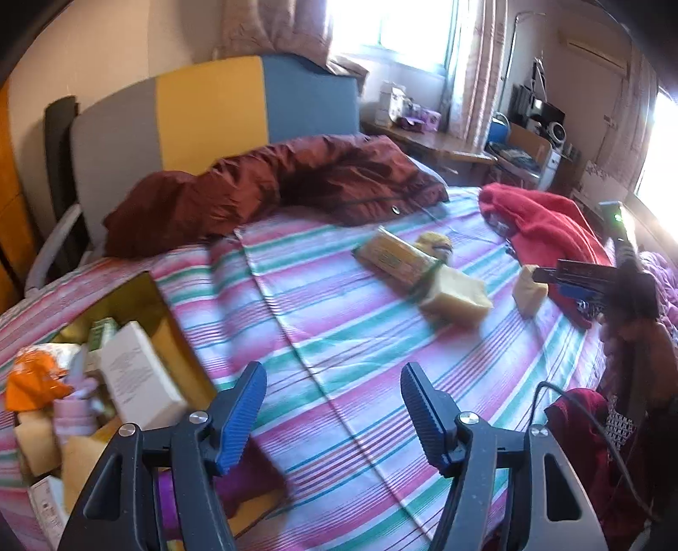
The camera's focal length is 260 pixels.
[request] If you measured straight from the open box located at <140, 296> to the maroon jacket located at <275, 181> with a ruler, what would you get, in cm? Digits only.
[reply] 26.4
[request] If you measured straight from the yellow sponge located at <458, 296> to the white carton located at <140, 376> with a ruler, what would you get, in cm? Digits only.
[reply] 31.8
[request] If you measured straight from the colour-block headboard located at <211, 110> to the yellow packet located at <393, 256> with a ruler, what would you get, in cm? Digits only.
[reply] 79.0
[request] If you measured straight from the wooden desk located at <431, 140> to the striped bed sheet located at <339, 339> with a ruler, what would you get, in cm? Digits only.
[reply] 112.5
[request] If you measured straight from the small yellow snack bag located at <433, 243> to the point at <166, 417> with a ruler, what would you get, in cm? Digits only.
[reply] 36.1
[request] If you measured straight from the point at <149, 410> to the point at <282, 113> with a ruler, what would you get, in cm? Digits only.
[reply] 93.6
